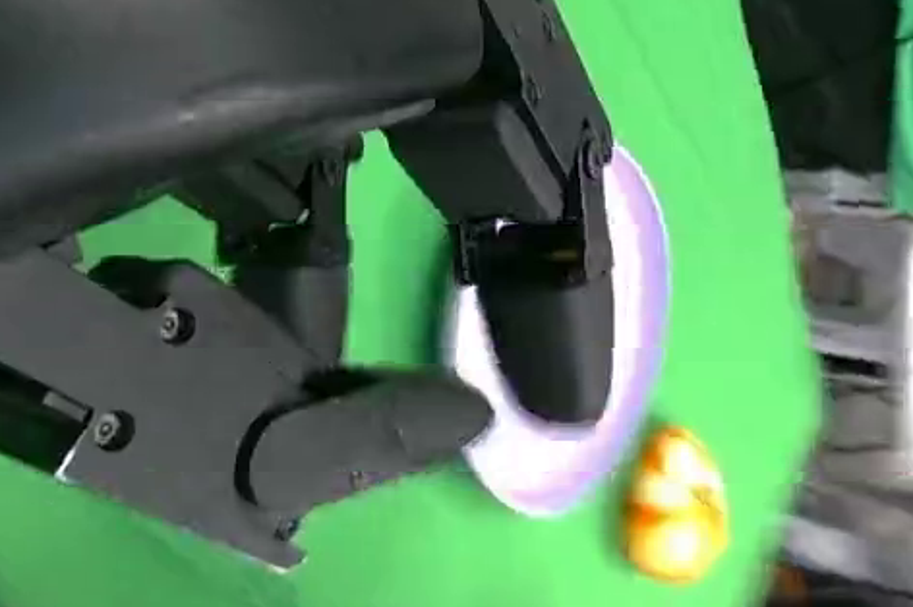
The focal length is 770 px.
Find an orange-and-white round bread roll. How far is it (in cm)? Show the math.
Position in the image: (677, 507)
Edge pixels: (677, 430), (677, 580)
Size in pixels = 580 - 430 = 150 px
Actual size ≈ 10.2 cm
Depth = focal length * actual size / size in pixels = 770 * 10.2 / 150 = 52.4 cm
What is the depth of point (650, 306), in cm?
47.4
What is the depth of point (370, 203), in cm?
30.9
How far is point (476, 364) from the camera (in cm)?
35.2
